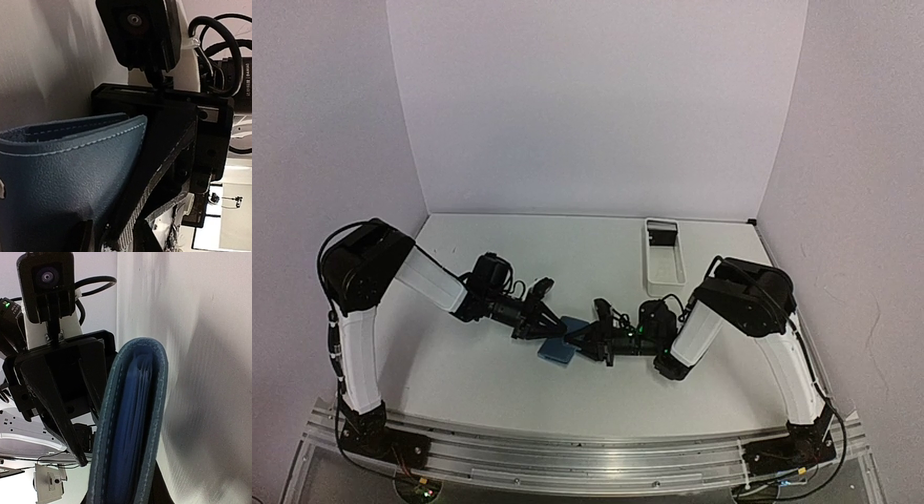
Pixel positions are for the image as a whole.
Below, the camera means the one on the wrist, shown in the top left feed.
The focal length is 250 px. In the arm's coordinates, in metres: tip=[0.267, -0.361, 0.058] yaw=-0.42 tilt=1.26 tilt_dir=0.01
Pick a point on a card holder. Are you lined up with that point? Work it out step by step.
Card holder: pixel (62, 174)
Where the gripper would land if lowered vertically: (97, 229)
Error right in the image: about -0.018 m
Error up in the image: about 0.030 m
Image right, in the arm's axes = (cos(yaw), sin(yaw)) = (cos(-0.42), sin(-0.42)) = (0.913, -0.408)
Image up, in the arm's axes = (-sin(yaw), cos(yaw)) = (0.408, 0.913)
Move = error right * image right + error up * image up = -0.018 * (0.913, -0.408) + 0.030 * (0.408, 0.913) = (-0.004, 0.035) m
New position = tip + move = (0.267, -0.361) + (-0.004, 0.035) = (0.263, -0.326) m
Distance to move = sqrt((-0.004)^2 + 0.035^2) = 0.035 m
Lined up (within 0.02 m)? 0.035 >= 0.02, so no
